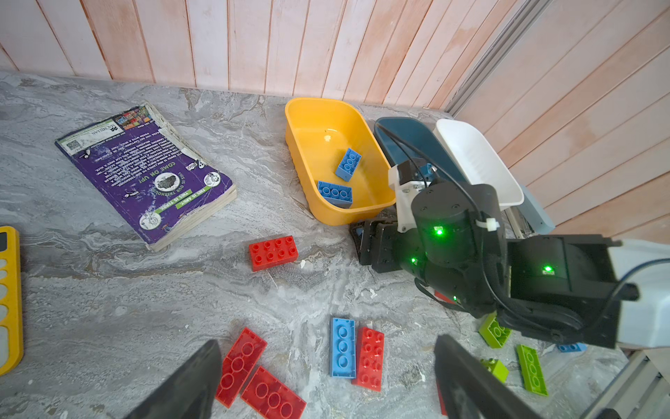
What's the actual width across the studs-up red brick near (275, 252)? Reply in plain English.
The studs-up red brick near (275, 252) has a width of 35 millimetres.
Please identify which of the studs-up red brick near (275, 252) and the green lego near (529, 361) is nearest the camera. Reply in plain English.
Of the studs-up red brick near (275, 252) and the green lego near (529, 361), the lower depth value goes to the studs-up red brick.
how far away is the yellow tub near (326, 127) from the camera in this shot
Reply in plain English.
The distance from the camera to the yellow tub near (326, 127) is 514 millimetres.
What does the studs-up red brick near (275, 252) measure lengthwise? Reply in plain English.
Judging from the image, the studs-up red brick near (275, 252) is about 63 millimetres long.
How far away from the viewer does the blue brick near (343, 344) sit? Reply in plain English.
The range from the camera to the blue brick near (343, 344) is 314 millimetres.
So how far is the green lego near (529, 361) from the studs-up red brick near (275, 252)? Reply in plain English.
The real-world distance between the green lego near (529, 361) and the studs-up red brick near (275, 252) is approximately 444 millimetres.
